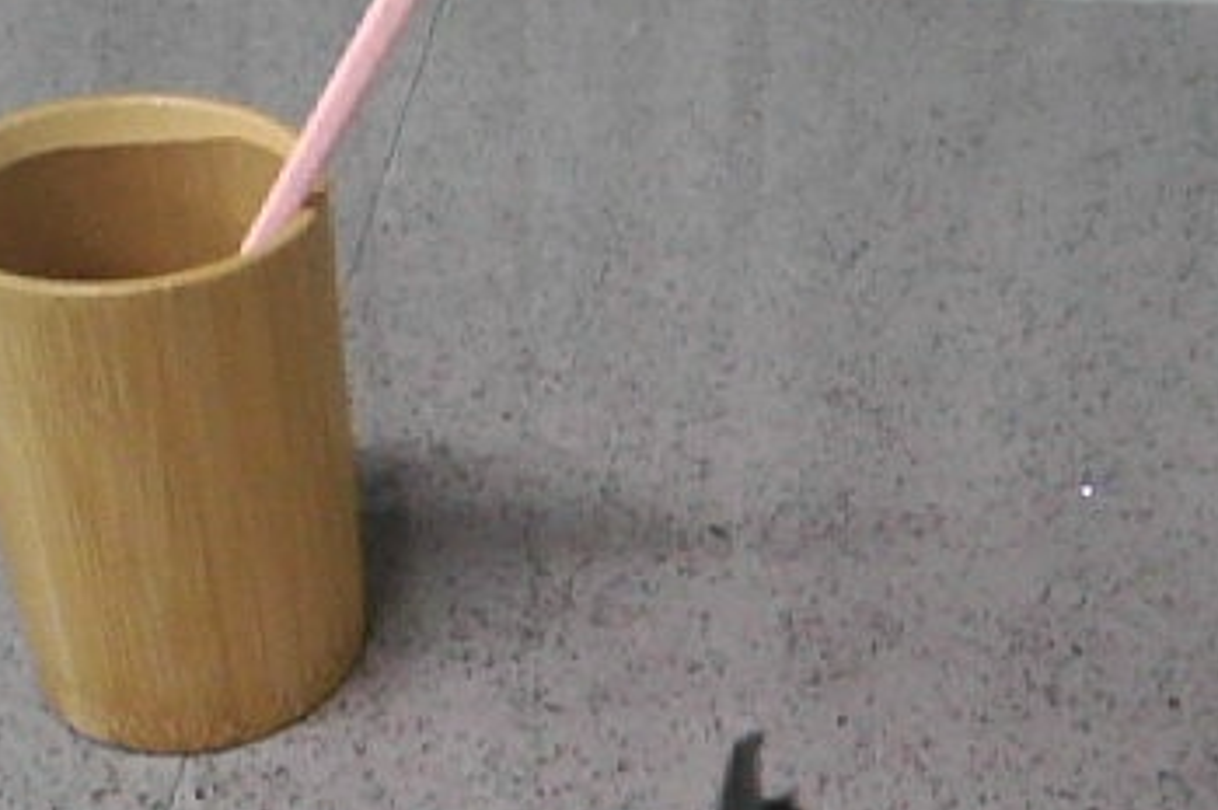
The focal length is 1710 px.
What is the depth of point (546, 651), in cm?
43.5
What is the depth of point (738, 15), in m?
0.73
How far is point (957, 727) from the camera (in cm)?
42.0
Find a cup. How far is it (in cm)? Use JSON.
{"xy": [148, 378], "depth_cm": 33.6}
